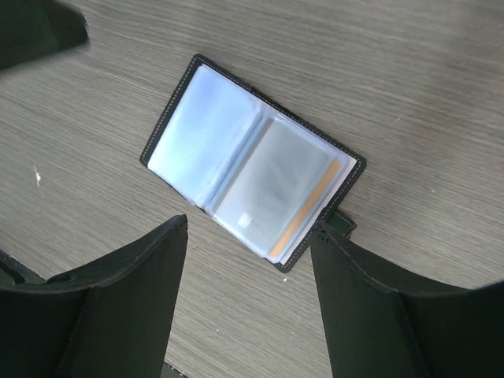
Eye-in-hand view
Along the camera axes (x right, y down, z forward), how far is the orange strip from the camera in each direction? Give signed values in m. (0.053, -0.009, 0.215)
